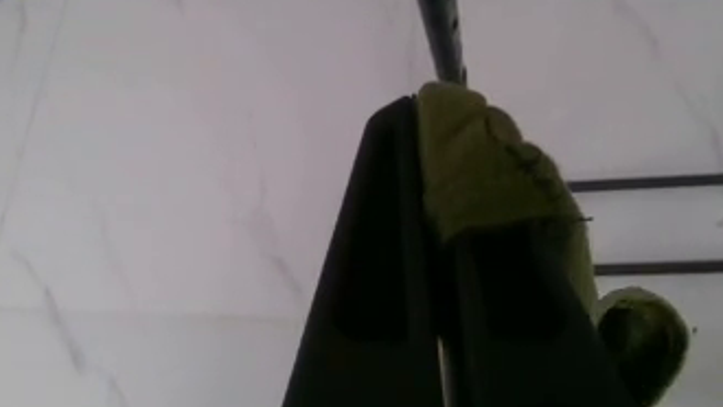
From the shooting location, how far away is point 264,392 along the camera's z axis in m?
1.19

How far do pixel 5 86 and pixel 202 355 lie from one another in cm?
77.0

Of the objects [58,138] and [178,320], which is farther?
[58,138]

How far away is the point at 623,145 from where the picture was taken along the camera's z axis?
1.21 metres

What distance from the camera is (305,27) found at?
55.78 inches

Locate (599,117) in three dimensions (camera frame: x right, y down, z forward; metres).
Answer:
(0.418, -0.152, 1.235)

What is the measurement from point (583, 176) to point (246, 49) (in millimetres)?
705

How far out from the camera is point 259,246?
4.206 feet

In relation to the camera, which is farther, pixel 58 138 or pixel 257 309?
pixel 58 138

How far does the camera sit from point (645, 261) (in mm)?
1140

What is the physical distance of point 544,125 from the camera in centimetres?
124.7

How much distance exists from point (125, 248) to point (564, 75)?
0.87 metres

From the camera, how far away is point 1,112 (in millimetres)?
1493

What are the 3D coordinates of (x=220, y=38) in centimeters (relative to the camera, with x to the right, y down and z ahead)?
(-29.2, -34.4, 144.9)

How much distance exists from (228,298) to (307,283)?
0.502 ft

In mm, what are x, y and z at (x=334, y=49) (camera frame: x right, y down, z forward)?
(-53, -307, 1388)

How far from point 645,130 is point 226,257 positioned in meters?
0.77

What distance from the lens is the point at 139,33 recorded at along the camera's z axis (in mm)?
1493

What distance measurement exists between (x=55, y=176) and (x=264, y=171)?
0.44 meters

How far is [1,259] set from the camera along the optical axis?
1.37 m

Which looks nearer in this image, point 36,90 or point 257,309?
point 257,309
